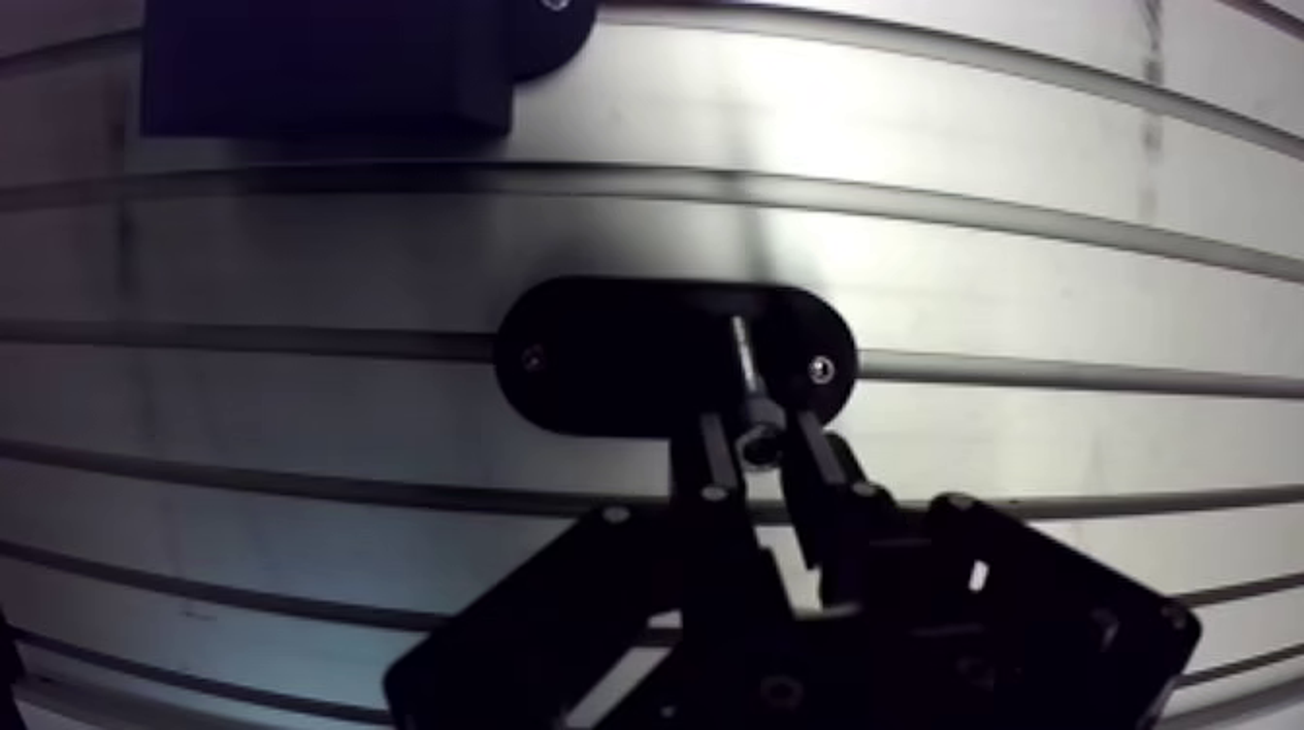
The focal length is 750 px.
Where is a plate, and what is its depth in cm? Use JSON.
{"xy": [621, 360], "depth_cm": 20.4}
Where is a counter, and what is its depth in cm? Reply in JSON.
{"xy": [1087, 253], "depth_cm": 20.9}
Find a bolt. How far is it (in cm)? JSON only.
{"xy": [742, 354], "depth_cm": 19.2}
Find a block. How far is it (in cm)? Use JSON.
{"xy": [321, 70], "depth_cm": 12.9}
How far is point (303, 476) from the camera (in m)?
0.232
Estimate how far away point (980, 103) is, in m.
0.197
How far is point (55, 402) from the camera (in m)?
0.222
